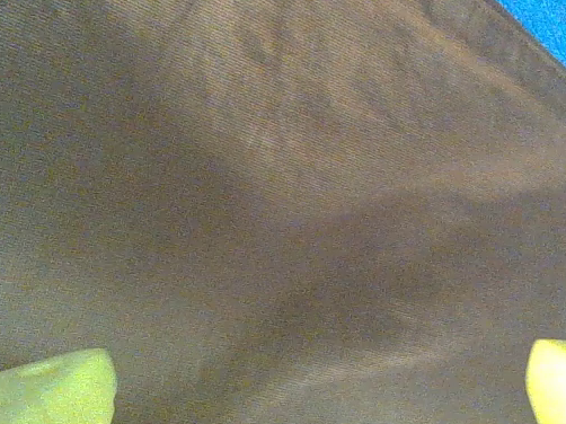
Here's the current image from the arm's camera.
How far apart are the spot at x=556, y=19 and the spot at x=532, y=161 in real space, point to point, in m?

~0.067 meters.

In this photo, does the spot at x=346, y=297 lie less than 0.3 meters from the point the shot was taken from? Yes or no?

Yes.

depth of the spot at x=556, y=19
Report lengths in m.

~0.194 meters.

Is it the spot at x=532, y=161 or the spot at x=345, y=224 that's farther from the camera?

The spot at x=532, y=161.

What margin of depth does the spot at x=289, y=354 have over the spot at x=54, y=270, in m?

~0.026 meters.

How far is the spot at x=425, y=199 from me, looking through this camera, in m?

~0.173 meters.

